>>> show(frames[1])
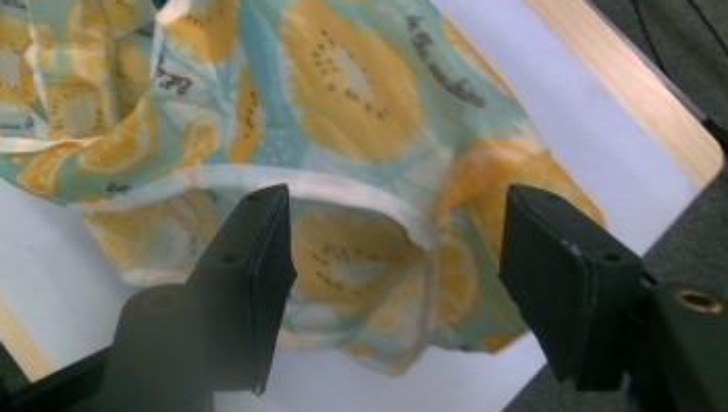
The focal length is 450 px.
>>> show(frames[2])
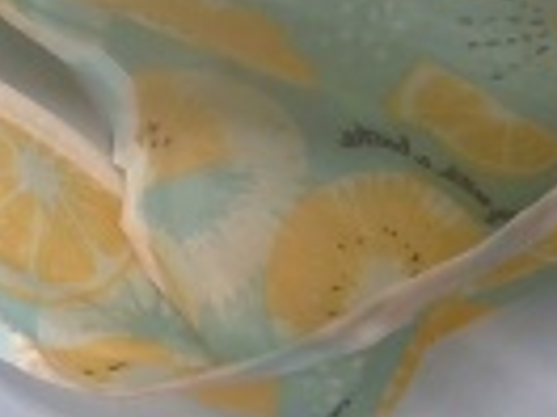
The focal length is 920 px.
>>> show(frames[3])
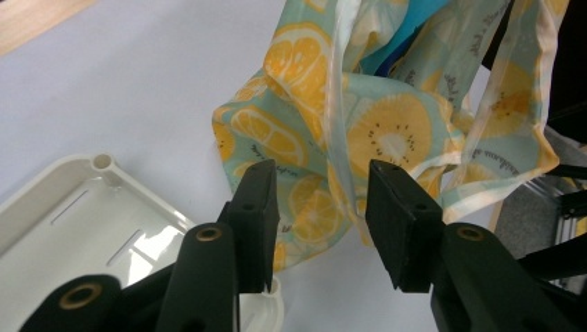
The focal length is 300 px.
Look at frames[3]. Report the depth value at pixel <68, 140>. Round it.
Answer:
around 27 centimeters
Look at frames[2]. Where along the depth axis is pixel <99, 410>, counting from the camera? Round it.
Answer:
around 17 centimeters
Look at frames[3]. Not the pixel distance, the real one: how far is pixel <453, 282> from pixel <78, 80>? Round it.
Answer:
around 35 centimeters
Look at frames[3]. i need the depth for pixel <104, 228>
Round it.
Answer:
around 25 centimeters
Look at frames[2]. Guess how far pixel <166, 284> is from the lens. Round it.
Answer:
around 16 centimeters
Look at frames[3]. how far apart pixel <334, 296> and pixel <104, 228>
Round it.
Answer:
around 21 centimeters
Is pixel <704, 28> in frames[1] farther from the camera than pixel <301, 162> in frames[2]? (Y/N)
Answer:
Y
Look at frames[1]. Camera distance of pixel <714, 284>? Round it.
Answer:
around 115 centimeters
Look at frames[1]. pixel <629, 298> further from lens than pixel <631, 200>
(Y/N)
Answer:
N
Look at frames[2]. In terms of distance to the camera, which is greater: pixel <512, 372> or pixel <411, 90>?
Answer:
pixel <512, 372>
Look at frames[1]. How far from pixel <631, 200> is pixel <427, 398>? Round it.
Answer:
around 25 centimeters
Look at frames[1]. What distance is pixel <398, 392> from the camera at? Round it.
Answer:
around 35 centimeters
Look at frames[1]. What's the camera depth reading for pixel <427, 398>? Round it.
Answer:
around 35 centimeters
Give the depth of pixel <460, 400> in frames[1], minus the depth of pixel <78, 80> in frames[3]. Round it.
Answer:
7 centimeters
